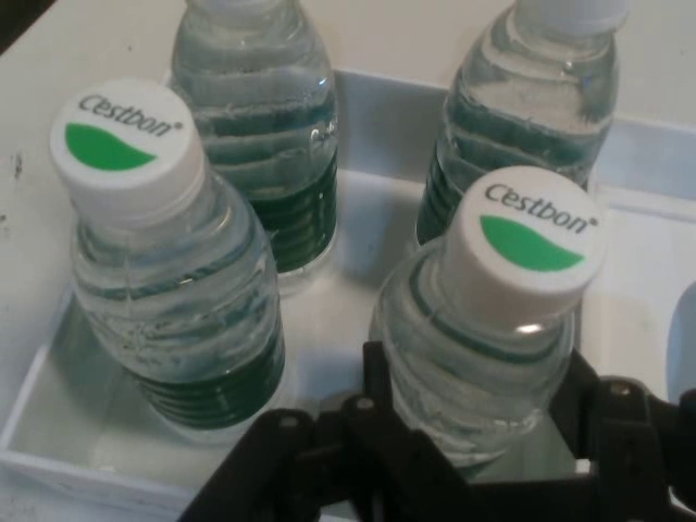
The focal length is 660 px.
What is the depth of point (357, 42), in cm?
42.4
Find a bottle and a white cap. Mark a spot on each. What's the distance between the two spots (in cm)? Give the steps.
Bottle: pixel (533, 97), depth ≈ 21.8 cm
White cap: pixel (126, 151), depth ≈ 14.3 cm
Gap in the image plane ≈ 11.3 cm
Depth gap = 21.8 − 14.3 = 7.5 cm
Distance = √(gap in the image plane² + depth gap²) = √(11.3² + 7.5²) = 13.6 cm
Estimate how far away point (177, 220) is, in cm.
15.7
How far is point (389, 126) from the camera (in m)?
0.336
